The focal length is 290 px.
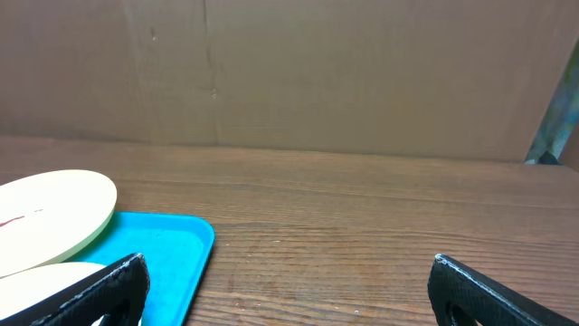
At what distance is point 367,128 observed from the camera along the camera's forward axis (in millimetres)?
583

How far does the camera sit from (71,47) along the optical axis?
1.853ft

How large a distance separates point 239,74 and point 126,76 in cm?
23.1

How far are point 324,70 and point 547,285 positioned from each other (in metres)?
0.433

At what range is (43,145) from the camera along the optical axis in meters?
0.620

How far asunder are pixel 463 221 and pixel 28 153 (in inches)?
31.44

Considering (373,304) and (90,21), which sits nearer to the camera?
(373,304)

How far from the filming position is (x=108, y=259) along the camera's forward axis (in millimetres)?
334

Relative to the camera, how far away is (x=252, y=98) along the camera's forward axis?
0.578m

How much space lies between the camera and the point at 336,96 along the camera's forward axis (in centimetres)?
55.9

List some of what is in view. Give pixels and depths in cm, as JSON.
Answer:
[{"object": "tray", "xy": [172, 244], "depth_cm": 35.8}]

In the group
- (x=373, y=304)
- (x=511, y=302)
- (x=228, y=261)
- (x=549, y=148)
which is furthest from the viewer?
(x=549, y=148)

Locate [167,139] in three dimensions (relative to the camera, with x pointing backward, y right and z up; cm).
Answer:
(-64.2, -26.1, 4.8)

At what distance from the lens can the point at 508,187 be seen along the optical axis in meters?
0.504

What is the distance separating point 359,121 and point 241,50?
26.3cm

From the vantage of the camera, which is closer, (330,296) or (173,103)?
(330,296)

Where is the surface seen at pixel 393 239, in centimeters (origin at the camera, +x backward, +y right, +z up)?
(-38.0, 13.8, -10.1)

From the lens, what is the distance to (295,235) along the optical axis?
382 mm
